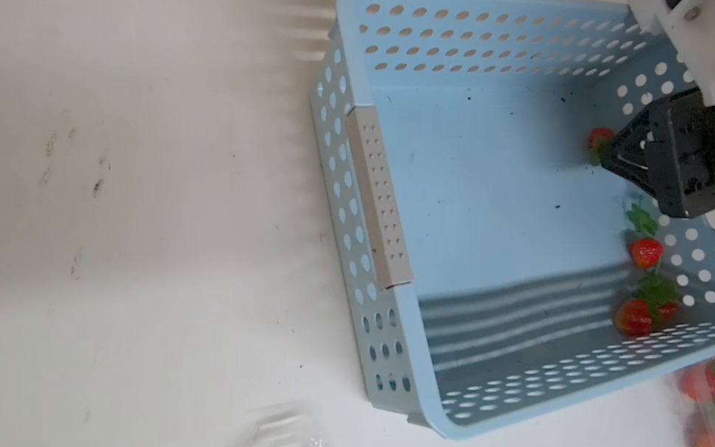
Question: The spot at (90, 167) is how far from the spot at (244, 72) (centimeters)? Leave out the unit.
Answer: 10.7

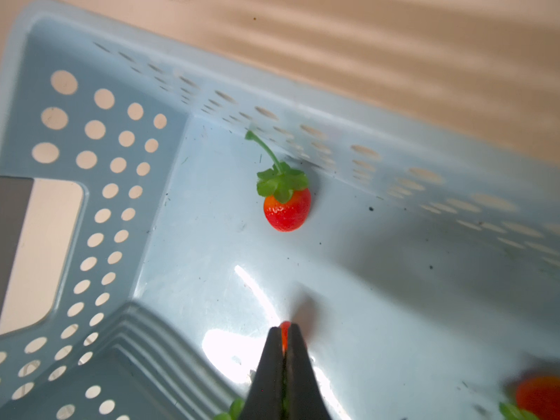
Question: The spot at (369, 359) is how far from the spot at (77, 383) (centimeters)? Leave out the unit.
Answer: 18.5

